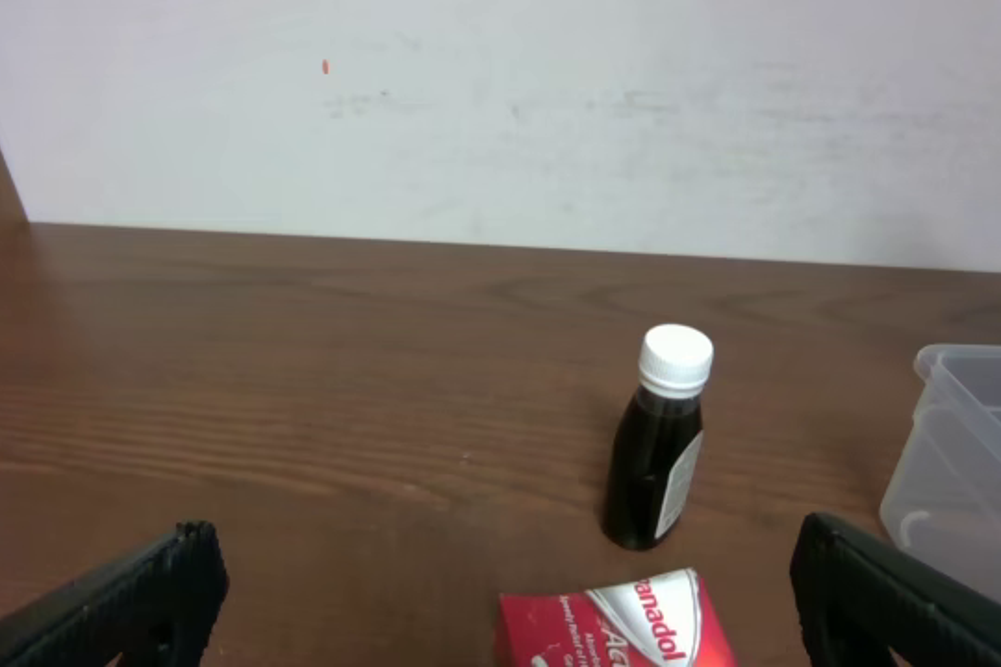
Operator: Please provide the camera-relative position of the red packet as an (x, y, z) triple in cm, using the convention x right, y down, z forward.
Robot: (5.4, 11.0, 22.9)
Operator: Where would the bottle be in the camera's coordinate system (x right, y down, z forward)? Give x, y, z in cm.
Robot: (7.4, 4.4, 26.8)
